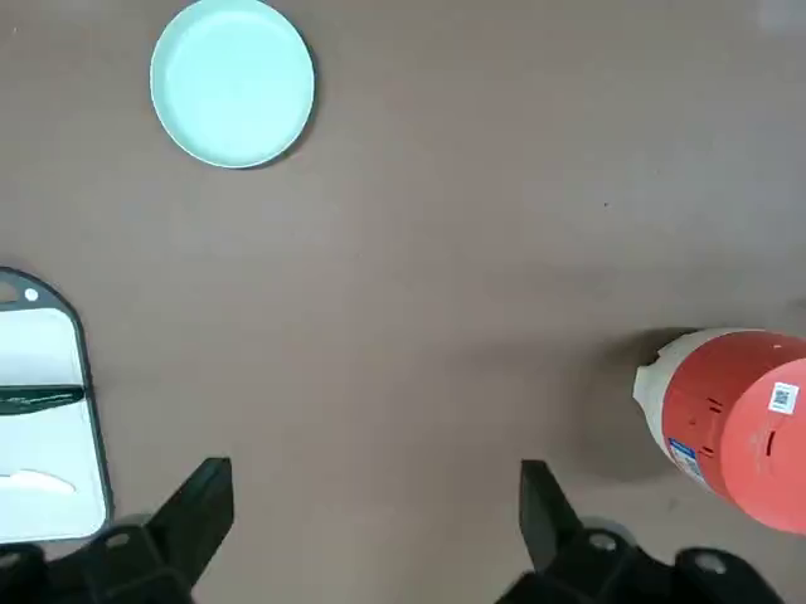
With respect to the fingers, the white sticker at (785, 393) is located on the right.
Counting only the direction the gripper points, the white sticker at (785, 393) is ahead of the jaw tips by 10.5 in.
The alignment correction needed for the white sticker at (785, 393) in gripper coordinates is 13.2 in right and 2.2 in down.
